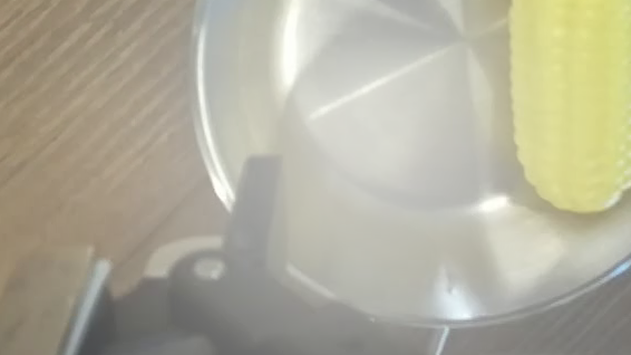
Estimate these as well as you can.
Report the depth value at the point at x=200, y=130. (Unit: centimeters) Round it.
19
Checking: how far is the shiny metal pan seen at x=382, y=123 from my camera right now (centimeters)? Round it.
21
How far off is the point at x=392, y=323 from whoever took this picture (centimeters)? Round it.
21
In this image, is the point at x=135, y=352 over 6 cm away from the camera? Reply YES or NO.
YES
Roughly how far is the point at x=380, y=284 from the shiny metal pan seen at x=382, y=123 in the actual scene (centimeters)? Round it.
4
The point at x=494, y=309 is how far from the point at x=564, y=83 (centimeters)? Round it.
6
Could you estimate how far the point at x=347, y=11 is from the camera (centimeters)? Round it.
19
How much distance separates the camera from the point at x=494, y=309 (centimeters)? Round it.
21
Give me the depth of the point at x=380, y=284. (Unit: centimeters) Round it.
21
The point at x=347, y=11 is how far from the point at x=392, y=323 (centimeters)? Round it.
8
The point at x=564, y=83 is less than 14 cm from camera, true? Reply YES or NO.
NO
